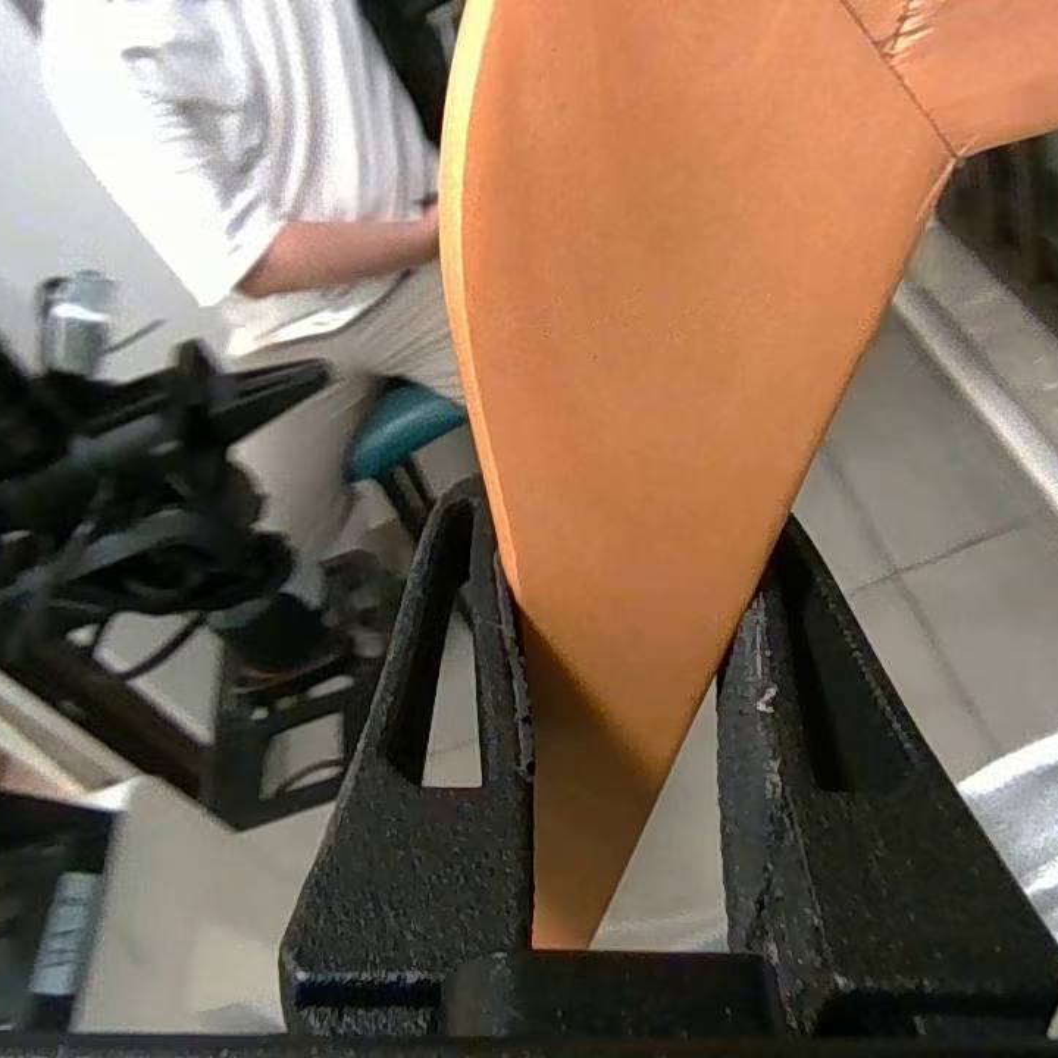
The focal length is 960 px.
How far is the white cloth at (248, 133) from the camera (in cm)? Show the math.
Physical size ≈ 40.6 cm
Endpoints: (119, 205), (384, 58)
Size in pixels = sqrt((384 - 119)^2 + (205 - 58)^2) = 303 px
Distance = focal length * physical size / size in pixels = 960 * 40.6 / 303 = 128.6 cm
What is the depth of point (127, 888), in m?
0.33
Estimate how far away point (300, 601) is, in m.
0.65
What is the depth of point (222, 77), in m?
1.18
